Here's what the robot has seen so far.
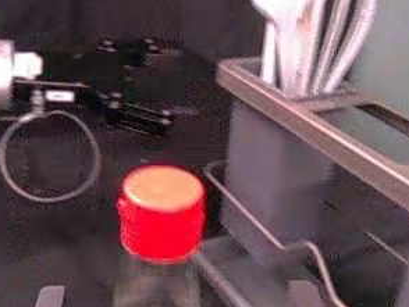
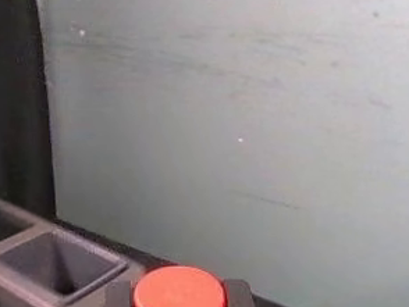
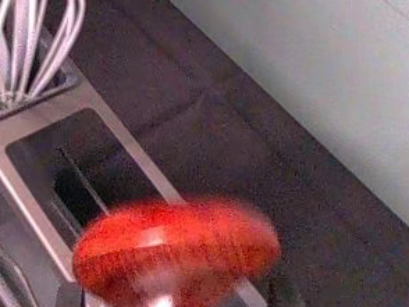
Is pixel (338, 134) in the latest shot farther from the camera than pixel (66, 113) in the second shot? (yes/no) no
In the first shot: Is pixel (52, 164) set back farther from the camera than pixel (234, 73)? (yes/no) yes
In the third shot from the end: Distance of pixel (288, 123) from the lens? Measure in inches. 11.9 inches
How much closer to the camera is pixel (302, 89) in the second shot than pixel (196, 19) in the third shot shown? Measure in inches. 7.4 inches
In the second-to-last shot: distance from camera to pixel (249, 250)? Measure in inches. 36.8 inches
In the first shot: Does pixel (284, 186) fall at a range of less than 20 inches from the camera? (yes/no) yes
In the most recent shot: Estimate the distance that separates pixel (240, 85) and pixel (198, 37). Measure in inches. 2.6 inches
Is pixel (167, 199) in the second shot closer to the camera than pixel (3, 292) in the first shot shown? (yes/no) no
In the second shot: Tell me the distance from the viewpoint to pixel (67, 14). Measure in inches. 38.2 inches
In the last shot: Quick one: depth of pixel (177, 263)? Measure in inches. 6.5 inches
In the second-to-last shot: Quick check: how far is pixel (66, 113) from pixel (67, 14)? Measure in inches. 7.7 inches
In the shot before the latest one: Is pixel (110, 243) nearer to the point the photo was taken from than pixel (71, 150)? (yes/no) yes
